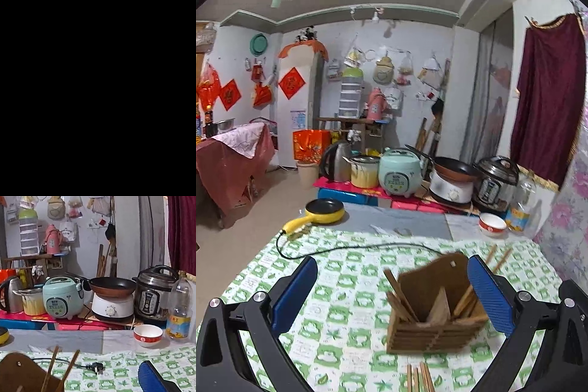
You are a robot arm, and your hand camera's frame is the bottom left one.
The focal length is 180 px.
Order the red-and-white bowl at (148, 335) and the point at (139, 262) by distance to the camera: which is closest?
red-and-white bowl at (148, 335)

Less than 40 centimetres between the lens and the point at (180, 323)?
No

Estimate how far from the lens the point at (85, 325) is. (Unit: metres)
0.882

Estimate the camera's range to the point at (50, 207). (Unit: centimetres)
214.1

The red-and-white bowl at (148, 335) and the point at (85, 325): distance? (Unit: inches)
13.5

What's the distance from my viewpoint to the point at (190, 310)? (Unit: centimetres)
66.5

